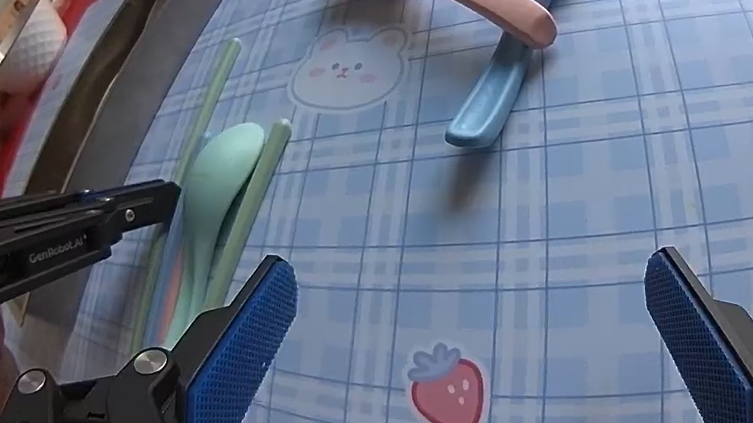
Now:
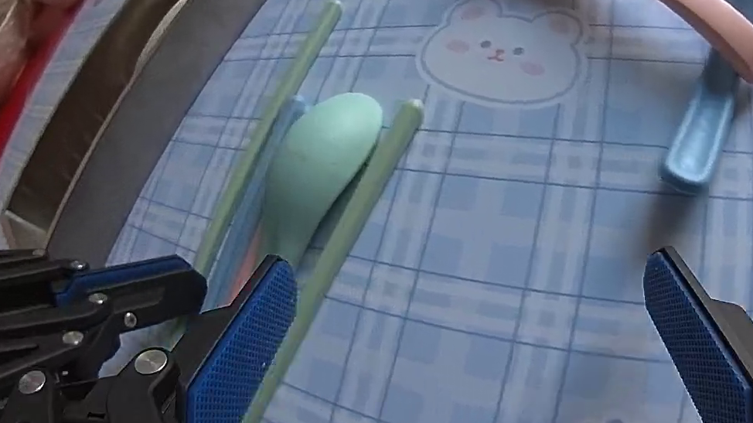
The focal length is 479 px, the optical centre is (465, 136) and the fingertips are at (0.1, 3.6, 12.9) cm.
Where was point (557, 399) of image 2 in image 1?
[393, 331]
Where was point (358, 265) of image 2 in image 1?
[251, 251]
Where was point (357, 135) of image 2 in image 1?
[245, 153]
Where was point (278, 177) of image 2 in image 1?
[190, 195]
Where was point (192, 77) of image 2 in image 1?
[132, 135]
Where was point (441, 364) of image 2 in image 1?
[312, 316]
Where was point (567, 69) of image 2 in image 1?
[393, 73]
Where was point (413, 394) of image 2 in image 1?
[294, 343]
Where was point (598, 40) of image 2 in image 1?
[418, 44]
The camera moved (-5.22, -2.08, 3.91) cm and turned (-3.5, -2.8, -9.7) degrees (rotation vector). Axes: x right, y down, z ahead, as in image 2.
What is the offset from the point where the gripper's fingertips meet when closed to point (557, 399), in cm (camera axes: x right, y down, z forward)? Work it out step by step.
In image 1: (393, 331)
Lens distortion: too large to triangulate
Estimated depth: about 11.6 cm
Right of the camera: about 2.5 cm
Down from the camera: about 7.3 cm
Offset = (right, down, depth) - fingertips = (2.5, 7.3, 11.6) - (0.1, 3.6, 12.9) = (2.4, 3.7, -1.3) cm
If I closed now, would that point be between the fingertips? no
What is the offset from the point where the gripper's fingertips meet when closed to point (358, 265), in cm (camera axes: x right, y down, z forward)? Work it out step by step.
In image 1: (251, 251)
Lens distortion: too large to triangulate
Estimated depth: about 15.4 cm
Right of the camera: about -3.6 cm
Down from the camera: about 4.3 cm
Offset = (right, down, depth) - fingertips = (-3.6, 4.3, 15.4) - (0.1, 3.6, 12.9) = (-3.7, 0.7, 2.5) cm
If I closed now, would that point be between the fingertips? no
